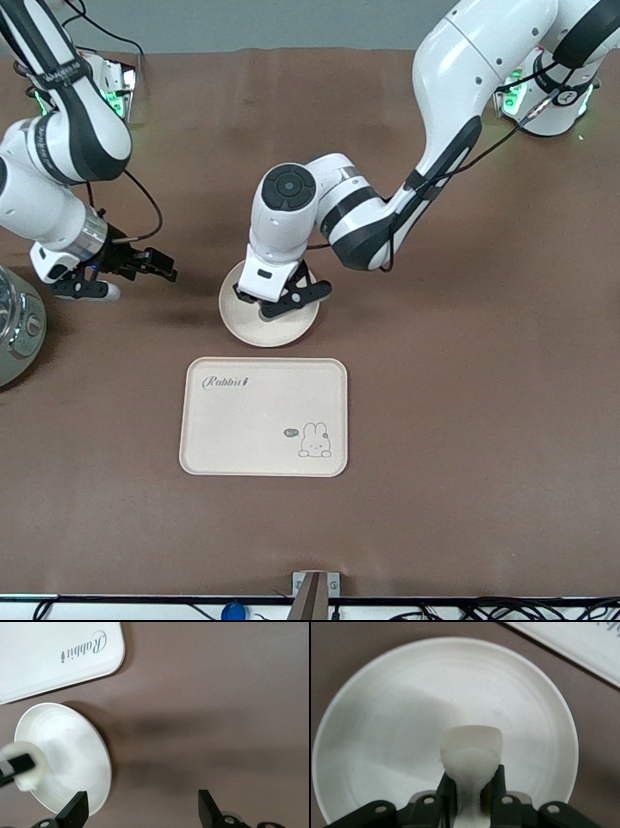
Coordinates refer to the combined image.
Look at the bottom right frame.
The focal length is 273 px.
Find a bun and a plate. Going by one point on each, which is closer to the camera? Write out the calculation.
Bun: pixel (470, 759), depth ≈ 13.4 cm
Plate: pixel (371, 728), depth ≈ 20.2 cm
Compare the depths: 13.4 < 20.2
Closer: bun
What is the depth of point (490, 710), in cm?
21.8
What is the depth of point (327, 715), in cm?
18.1
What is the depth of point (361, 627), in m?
0.20
